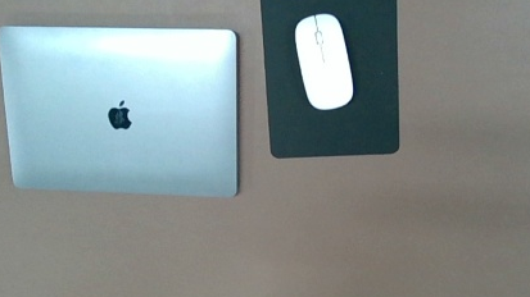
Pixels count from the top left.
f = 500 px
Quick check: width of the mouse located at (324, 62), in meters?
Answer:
My estimate is 0.060 meters.
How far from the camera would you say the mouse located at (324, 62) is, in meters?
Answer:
I'd estimate 0.591 meters.
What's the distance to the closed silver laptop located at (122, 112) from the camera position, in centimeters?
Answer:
I'd estimate 63.4 centimeters.
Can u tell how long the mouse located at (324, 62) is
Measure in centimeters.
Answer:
My estimate is 11.3 centimeters.
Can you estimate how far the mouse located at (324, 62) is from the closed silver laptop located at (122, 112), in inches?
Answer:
About 10.4 inches.
